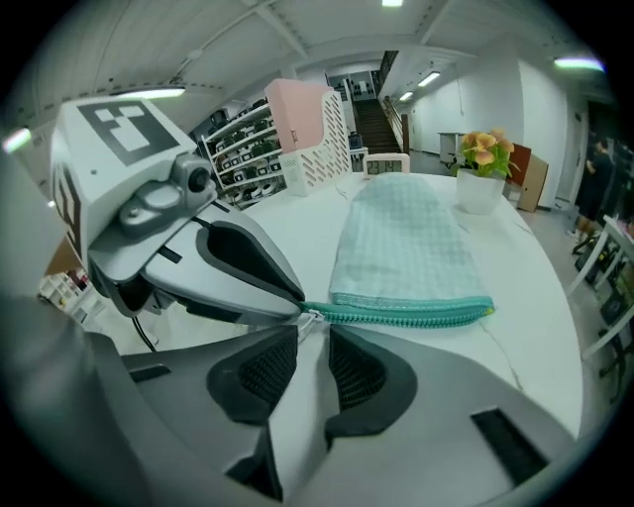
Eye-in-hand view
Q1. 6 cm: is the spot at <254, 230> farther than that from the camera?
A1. Yes.

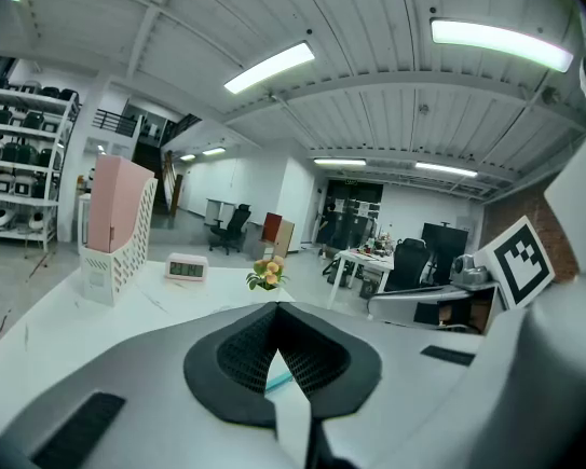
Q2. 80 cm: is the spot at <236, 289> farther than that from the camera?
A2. No.

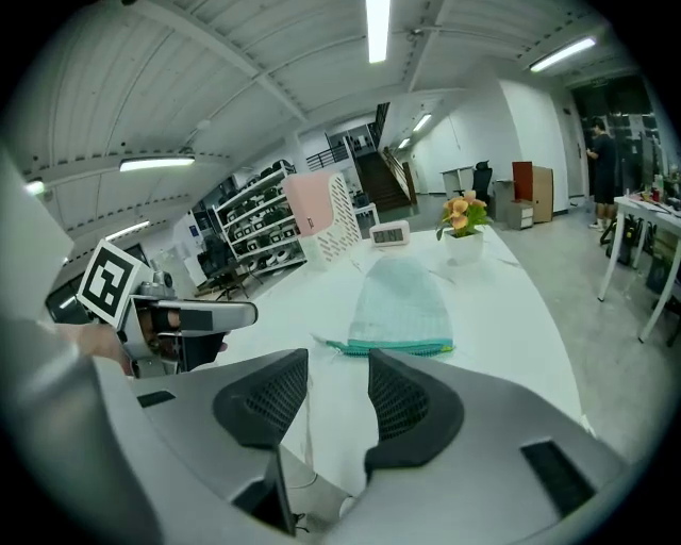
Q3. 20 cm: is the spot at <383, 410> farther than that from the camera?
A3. No.

